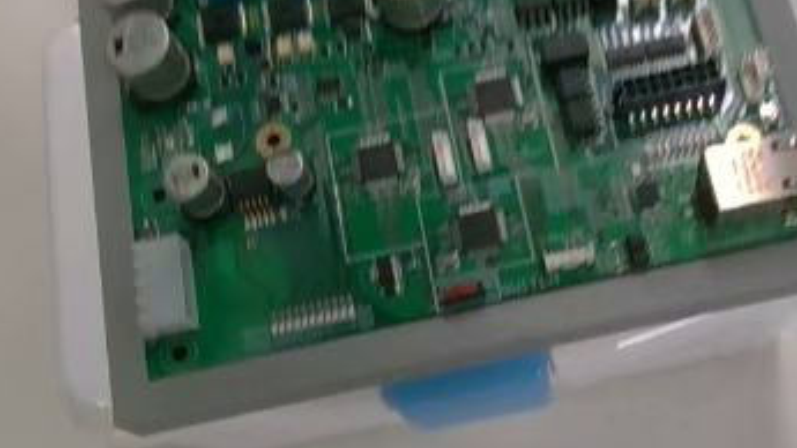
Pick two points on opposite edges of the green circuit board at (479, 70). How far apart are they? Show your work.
True size ~ 17.0 cm
Endpoints: (126, 145), (752, 13)
Size in the image = sqrt((752 - 126)**2 + (145 - 13)**2) = 640 px
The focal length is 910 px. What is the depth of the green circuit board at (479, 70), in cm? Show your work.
Depth = focal length * true size / size in the image = 910 * 17.0 / 640 = 24.2 cm
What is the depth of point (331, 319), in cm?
22.8
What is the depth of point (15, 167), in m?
0.41
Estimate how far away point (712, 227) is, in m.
0.22
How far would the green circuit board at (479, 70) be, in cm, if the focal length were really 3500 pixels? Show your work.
Depth = focal length * true size / size in the image = 3500 * 17.0 / 640 = 93.0 cm
